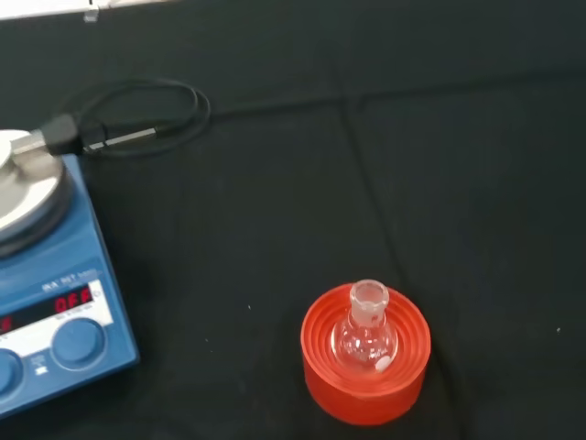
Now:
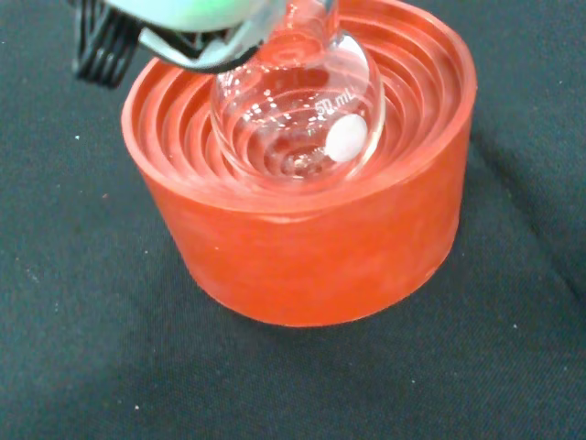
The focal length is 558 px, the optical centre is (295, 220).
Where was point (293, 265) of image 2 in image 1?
[360, 408]
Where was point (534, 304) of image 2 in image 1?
[445, 427]
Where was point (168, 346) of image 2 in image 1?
[304, 426]
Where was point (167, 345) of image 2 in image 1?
[304, 426]
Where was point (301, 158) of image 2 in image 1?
[365, 364]
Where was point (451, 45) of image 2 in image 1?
[424, 327]
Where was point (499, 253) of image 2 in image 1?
[435, 402]
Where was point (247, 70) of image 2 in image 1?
[350, 333]
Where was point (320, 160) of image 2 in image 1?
[371, 366]
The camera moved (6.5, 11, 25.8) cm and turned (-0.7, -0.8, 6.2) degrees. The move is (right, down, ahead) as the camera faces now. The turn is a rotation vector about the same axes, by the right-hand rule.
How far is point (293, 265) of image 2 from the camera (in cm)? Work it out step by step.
Same point in image 1: (360, 408)
Lens distortion: small
Without the rotation = (360, 408) rotated by (0.7, 0.8, -6.2) degrees = (387, 392)
Disparity in y = 392 - 265 = 127 px
Pixels from centre = 392 - 220 = 172 px
Depth = (focal length * move down - pixels from centre * move ahead) / disparity = (558 * 11 - 172 * 25.8) / 127 = (6138 - 4437.6) / 127 = 1700.4 / 127 = 13.4 cm
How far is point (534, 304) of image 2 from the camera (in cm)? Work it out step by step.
Same point in image 1: (445, 427)
Lens distortion: small
Without the rotation = (445, 427) rotated by (0.7, 0.8, -6.2) degrees = (474, 402)
Disparity in y = 402 - 304 = 98 px
Pixels from centre = 402 - 220 = 182 px
Depth = (focal length * move down - pixels from centre * move ahead) / disparity = (558 * 11 - 182 * 25.8) / 98 = (6138 - 4695.6) / 98 = 1442.4 / 98 = 14.7 cm
